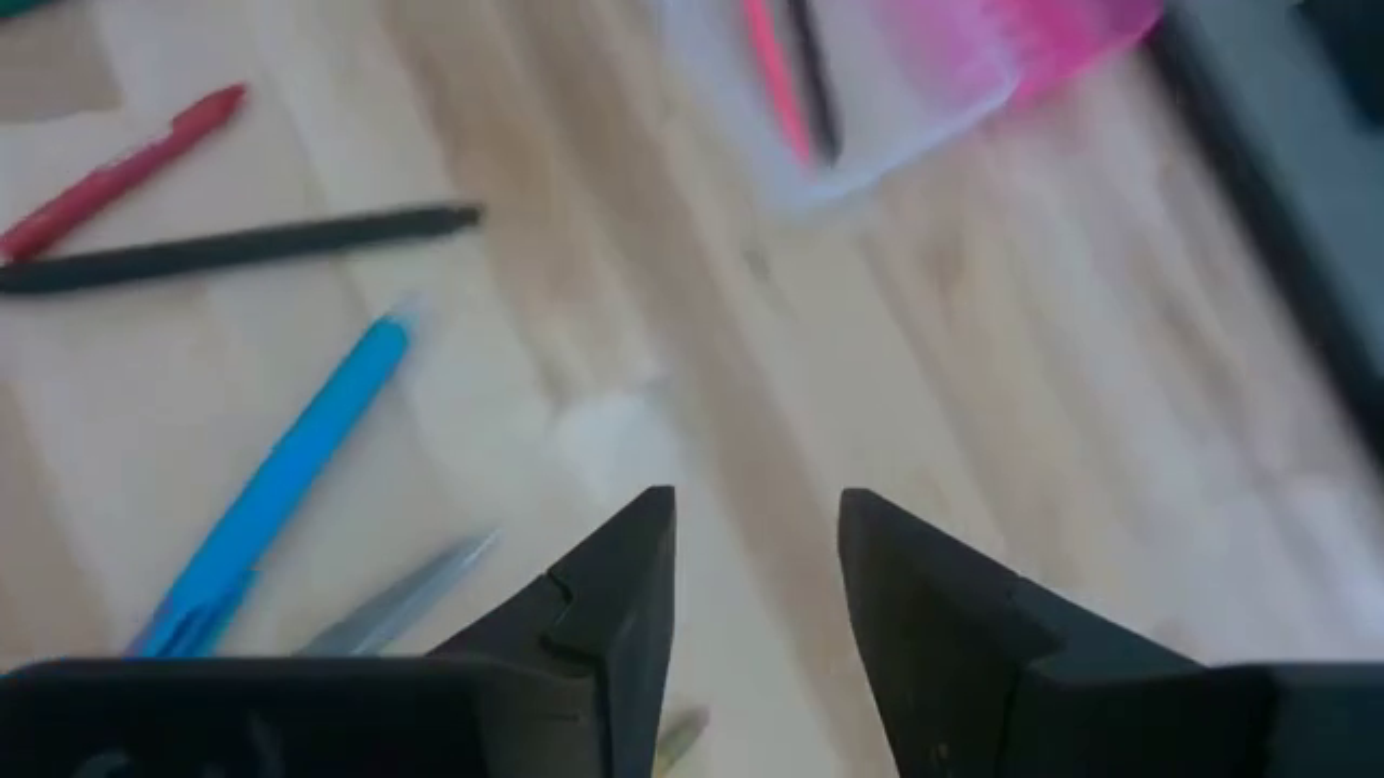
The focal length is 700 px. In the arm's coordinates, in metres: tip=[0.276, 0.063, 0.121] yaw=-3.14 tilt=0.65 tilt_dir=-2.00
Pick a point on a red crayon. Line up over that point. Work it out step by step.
Red crayon: at (126, 171)
Spot straight below the gripper: (600, 536)
Gap right in the picture ≈ -0.154 m
Gap up in the picture ≈ 0.108 m
Picture right, in the arm's axes = (cos(yaw), sin(yaw)) = (cos(-3.14), sin(-3.14)) = (-1.000, -0.002)
Picture up, in the arm's axes = (-sin(yaw), cos(yaw)) = (0.002, -1.000)
Move = gap right × picture right + gap up × picture up = -0.154 × (-1.000, -0.002) + 0.108 × (0.002, -1.000) = (0.154, -0.108) m
Target = tip + move = (0.276, 0.063) + (0.154, -0.108) = (0.430, -0.045) m
Length of the move = √(0.154² + (-0.108)²) = 0.188 m
Lined up to begin with (within 0.02 m)? 0.188 ≥ 0.02, so no
